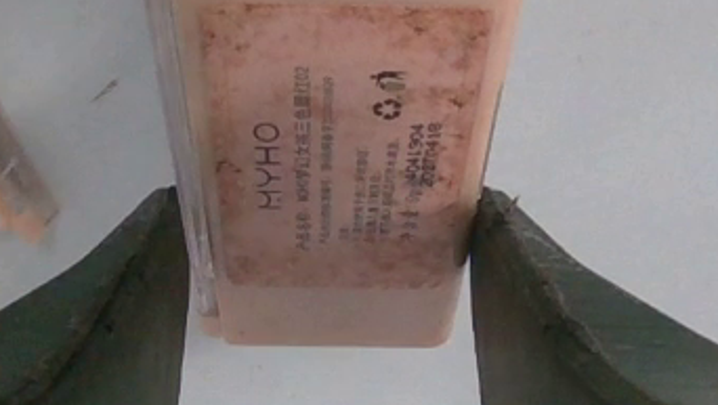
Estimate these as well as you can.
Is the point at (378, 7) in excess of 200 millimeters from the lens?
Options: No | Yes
No
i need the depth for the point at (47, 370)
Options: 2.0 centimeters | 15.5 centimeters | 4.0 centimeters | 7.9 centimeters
7.9 centimeters
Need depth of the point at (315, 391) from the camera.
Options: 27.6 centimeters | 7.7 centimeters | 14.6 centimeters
27.6 centimeters
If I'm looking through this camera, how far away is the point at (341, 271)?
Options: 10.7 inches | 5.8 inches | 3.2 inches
5.8 inches
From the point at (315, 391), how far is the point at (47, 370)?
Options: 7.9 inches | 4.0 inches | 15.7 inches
7.9 inches
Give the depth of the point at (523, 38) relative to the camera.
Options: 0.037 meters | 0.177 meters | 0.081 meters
0.177 meters
